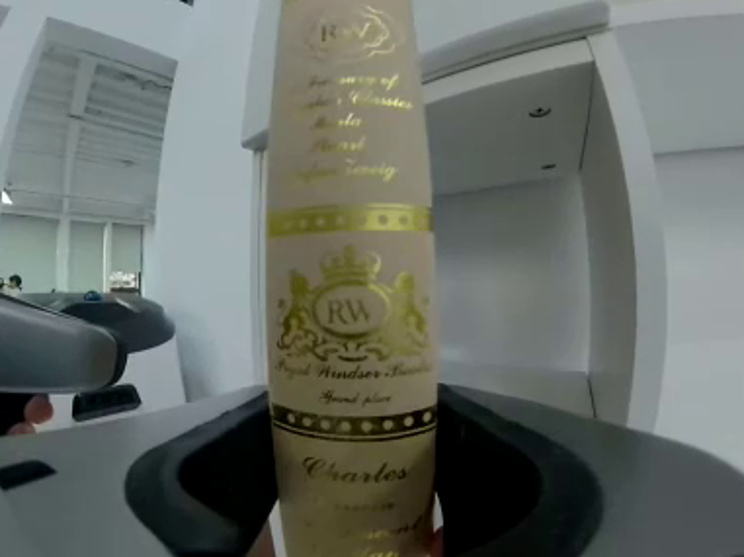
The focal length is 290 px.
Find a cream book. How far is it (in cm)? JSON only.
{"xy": [352, 294], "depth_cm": 6.4}
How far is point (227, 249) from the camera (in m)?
0.805
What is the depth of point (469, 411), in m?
0.067
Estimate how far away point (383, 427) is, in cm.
6.2
